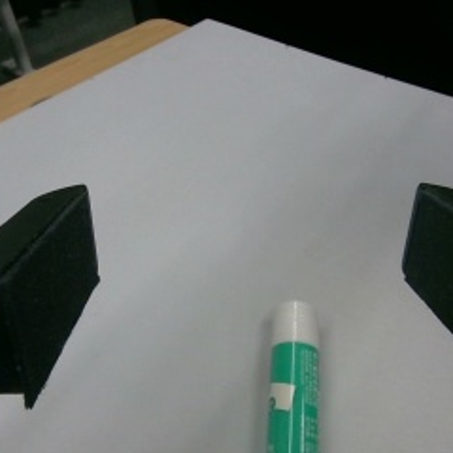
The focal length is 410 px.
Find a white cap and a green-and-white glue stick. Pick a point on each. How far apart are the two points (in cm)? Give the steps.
White cap: pixel (293, 316), depth ≈ 22.4 cm
Green-and-white glue stick: pixel (293, 429), depth ≈ 18.6 cm
Difference across the image ≈ 4.4 cm
Depth difference = 22.4 − 18.6 = 3.8 cm
Total distance = √(difference across the image² + depth difference²) = √(4.4² + 3.8²) = 5.8 cm
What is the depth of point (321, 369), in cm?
22.7
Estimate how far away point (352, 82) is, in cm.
43.4
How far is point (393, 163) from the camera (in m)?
0.344
